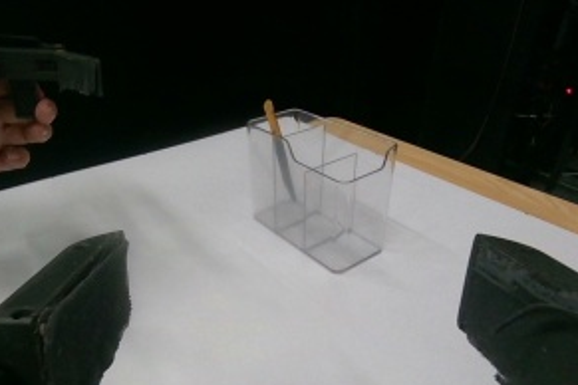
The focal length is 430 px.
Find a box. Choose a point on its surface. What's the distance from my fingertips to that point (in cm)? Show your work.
Where the fingertips would meet: pixel (285, 262), depth ≈ 11.2 cm
Box: pixel (320, 177), depth ≈ 33.2 cm
Forward = object depth - fingertip depth = 33.2 - 11.2 = 22.0 cm
Right of the fingertips ≈ 4.4 cm
Down from the fingertips ≈ -5.3 cm
Distance = √(forward² + right² + down²) = √(22.0² + 4.4² + (-5.3)²) = 23.1 cm
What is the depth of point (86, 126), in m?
1.272
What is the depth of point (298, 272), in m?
0.370
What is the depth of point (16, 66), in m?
0.301
